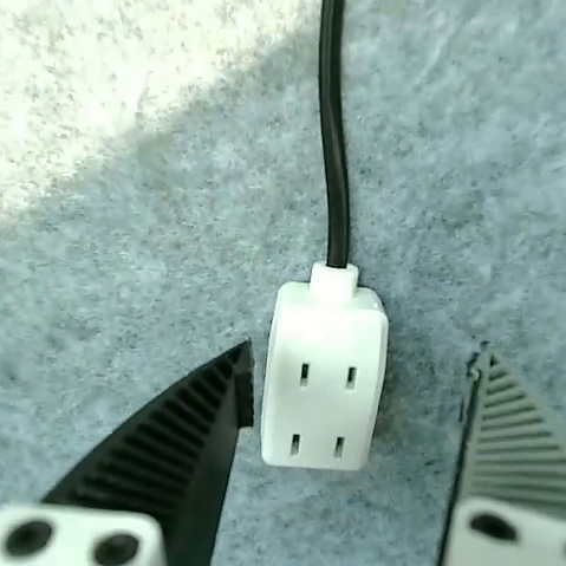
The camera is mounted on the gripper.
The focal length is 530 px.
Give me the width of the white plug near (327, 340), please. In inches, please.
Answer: Approximately 1.1in.
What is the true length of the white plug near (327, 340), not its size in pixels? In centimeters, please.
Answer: Looks like 5.2cm.
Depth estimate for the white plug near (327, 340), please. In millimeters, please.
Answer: Its depth is about 127mm.
